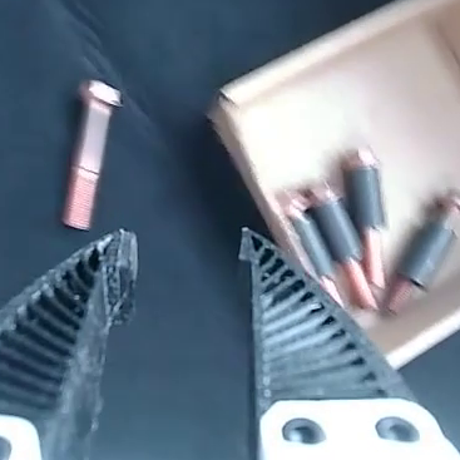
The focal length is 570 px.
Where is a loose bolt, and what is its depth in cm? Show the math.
Location: (84, 173)
Endpoints: (82, 228), (101, 81)
Span in pixels = √((101 - 82)² + (228 - 81)²) = 148 px
Physical span ≈ 8.1 cm
Distance from the camera = focal length · physical span / span in pixels = 570 · 8.1 / 148 = 31.2 cm
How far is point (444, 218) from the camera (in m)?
0.322
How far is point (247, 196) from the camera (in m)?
0.318
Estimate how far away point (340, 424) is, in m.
0.074
